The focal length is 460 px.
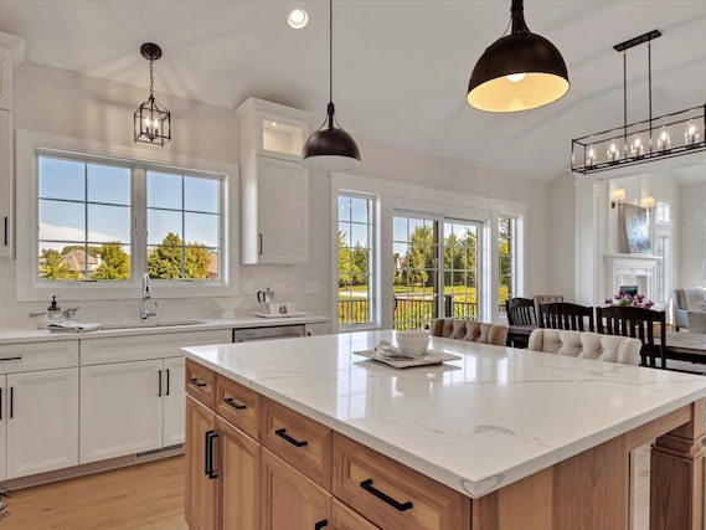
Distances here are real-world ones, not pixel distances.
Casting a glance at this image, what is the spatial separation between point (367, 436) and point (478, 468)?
10.3 inches

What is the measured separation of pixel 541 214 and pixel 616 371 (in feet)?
17.6

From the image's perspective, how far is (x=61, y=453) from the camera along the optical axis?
9.08 ft

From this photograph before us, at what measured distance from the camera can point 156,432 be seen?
3.07 m

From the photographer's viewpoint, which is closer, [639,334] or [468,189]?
[639,334]

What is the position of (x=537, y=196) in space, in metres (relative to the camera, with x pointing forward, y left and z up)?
(6.50, -2.59, 0.96)

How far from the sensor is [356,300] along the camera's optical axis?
15.8 feet

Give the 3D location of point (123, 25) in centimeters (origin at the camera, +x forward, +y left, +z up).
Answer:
(304, 150, 156)

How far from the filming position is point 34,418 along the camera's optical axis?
8.83 ft

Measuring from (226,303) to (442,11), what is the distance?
9.11 feet

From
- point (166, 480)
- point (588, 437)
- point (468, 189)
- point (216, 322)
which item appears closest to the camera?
point (588, 437)

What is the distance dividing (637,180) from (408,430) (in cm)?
857

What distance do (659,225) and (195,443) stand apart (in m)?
9.70

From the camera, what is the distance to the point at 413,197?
5161 millimetres

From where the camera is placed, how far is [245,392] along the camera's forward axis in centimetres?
160

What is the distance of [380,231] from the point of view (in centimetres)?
490

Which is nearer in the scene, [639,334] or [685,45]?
[639,334]

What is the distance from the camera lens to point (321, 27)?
3.40 metres

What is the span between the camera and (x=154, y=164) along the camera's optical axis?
3.65 metres

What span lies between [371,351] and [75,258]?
8.55 ft

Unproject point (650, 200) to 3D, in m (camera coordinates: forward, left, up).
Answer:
(7.52, -4.84, 1.05)

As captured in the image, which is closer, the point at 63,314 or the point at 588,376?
the point at 588,376

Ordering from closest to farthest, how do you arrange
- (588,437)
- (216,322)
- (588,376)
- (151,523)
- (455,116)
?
1. (588,437)
2. (588,376)
3. (151,523)
4. (216,322)
5. (455,116)
